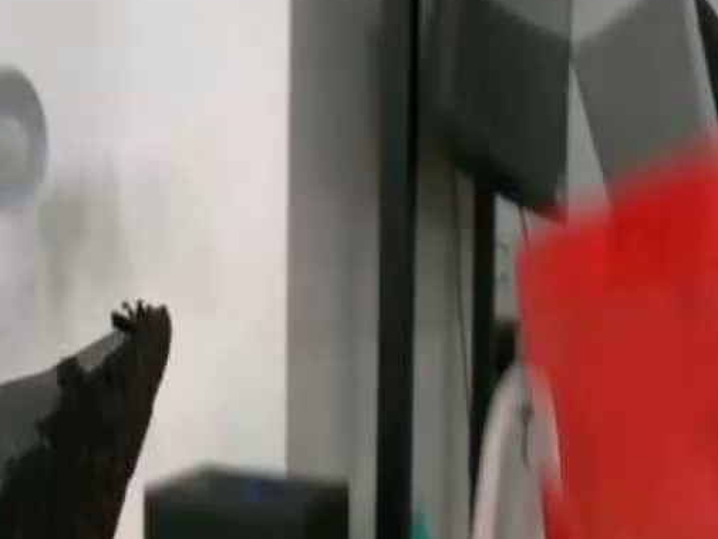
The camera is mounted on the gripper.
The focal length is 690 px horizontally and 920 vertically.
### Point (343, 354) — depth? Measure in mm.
Close to 987 mm.

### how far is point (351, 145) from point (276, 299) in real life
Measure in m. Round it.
I get 0.23 m.

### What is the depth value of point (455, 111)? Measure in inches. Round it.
It's 35 in away.

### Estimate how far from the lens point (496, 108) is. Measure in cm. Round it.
It's about 104 cm away.

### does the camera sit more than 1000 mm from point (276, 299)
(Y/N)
N

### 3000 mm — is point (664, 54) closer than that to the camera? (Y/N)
Y

